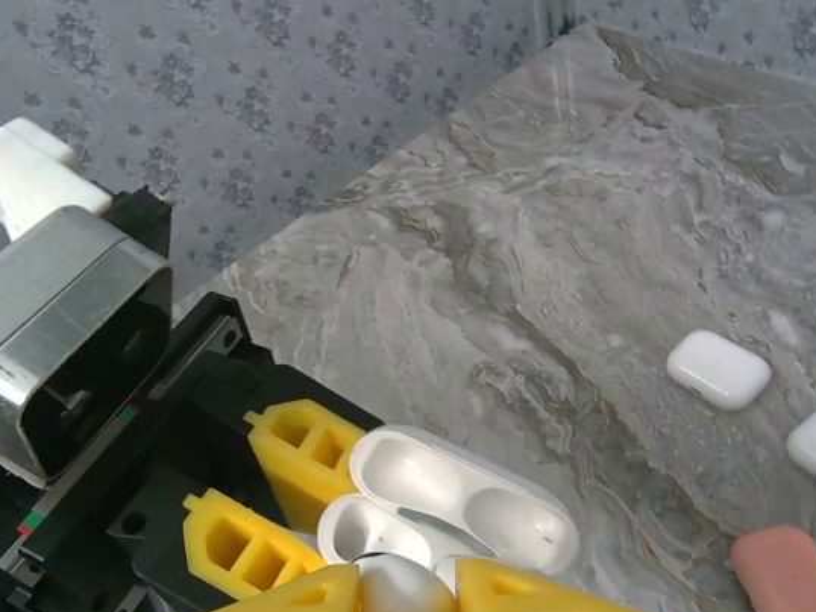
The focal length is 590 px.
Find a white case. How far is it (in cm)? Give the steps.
Pixel: (728, 375)
Opposite edges: (702, 396), (733, 344)
Apparent size = sqrt((733 - 702)^2 + (396 - 344)^2) = 61 px
Real size: about 4.2 cm
Distance from the camera = focal length * real size / apparent size = 590 * 4.2 / 61 = 40.6 cm
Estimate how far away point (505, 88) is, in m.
0.69
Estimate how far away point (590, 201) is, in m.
0.54
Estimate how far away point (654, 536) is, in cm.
36.1
